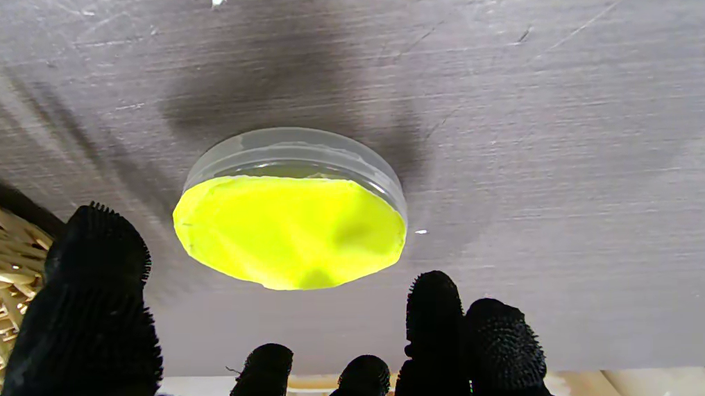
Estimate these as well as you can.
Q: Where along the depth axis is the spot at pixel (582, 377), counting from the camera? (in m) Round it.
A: 0.52 metres
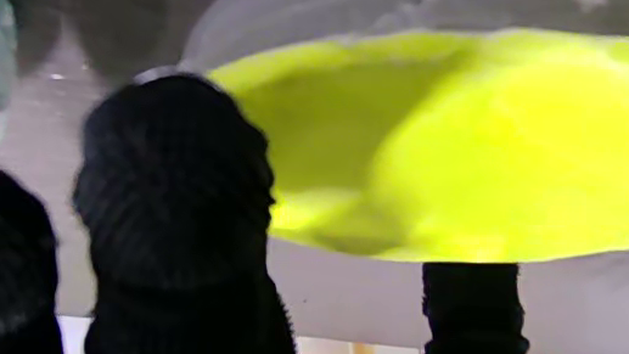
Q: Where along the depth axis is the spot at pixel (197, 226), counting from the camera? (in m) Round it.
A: 0.07 metres
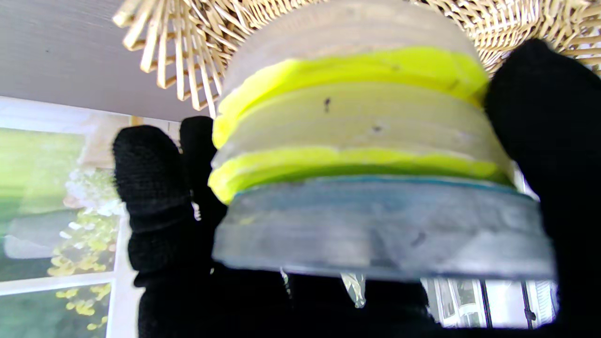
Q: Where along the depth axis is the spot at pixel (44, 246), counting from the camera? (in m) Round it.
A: 0.29 metres
